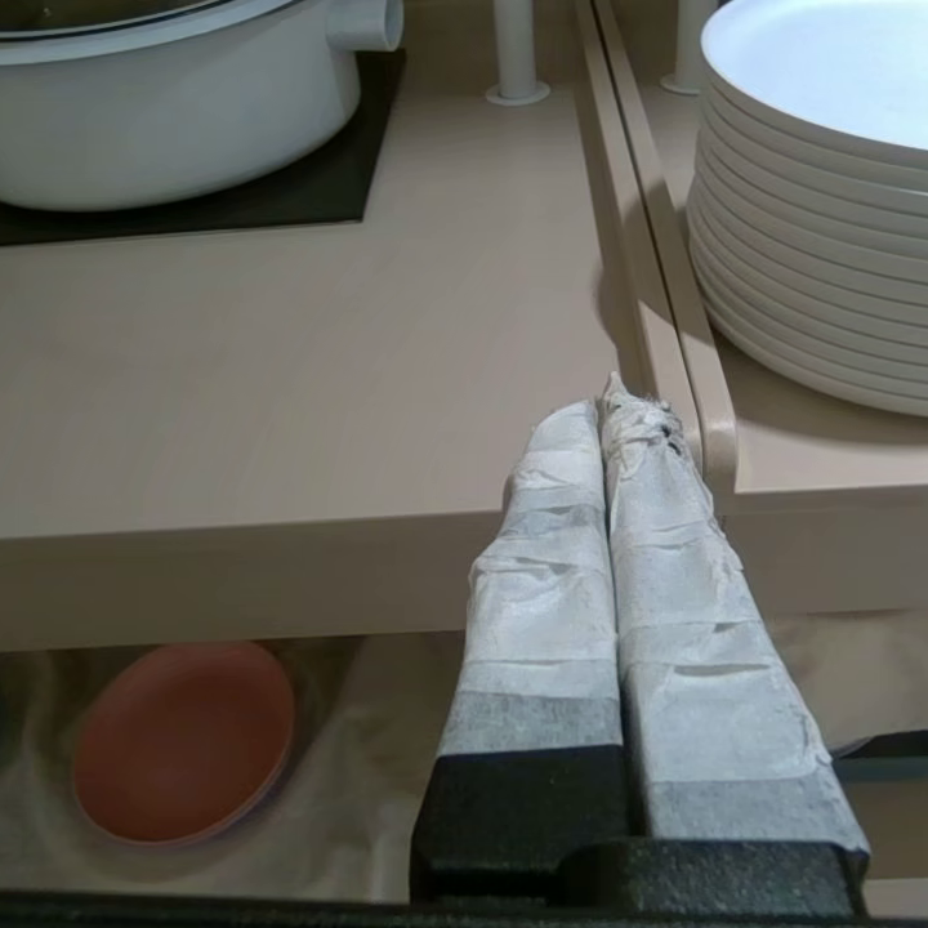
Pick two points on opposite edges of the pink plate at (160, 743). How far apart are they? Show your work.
Physical size ≈ 18.9 cm
Opposite edges: (79, 743), (290, 743)
Size in the image = 290 − 79 = 211 px
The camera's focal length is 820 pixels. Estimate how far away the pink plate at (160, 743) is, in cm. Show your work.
Distance from the camera = focal length × physical size ÷ size in the image = 820 × 18.9 ÷ 211 = 73.5 cm
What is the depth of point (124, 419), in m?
0.404
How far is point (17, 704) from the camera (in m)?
0.766
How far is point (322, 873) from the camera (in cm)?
66.9
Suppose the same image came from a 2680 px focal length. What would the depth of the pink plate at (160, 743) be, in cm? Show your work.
Distance from the camera = focal length × physical size ÷ size in the image = 2680 × 18.9 ÷ 211 = 240.1 cm
